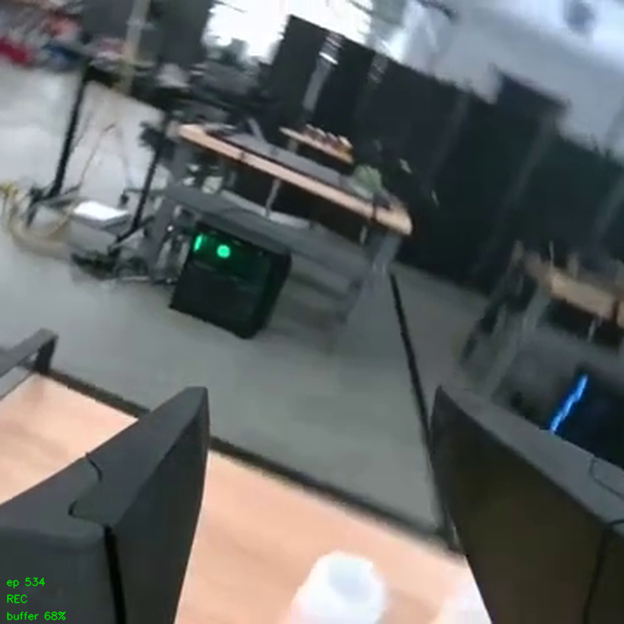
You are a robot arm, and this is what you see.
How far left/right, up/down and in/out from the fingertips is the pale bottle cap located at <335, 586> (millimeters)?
20 mm to the right, then 161 mm down, then 110 mm forward
